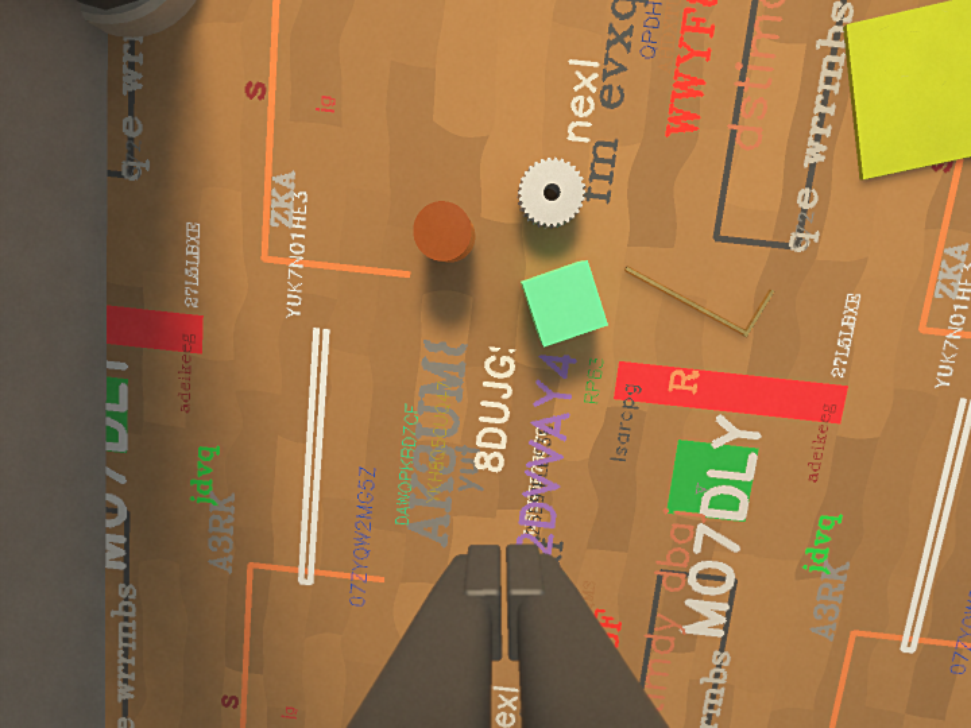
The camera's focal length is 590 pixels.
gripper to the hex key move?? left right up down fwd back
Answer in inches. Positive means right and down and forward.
+4, -1, +9
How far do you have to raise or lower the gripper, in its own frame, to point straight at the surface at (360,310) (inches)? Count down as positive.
-1
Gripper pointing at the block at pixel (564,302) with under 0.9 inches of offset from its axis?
No
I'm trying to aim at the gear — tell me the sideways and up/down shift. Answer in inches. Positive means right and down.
+1, -4
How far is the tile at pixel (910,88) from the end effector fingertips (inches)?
13
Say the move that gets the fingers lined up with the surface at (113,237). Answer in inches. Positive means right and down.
-8, -2
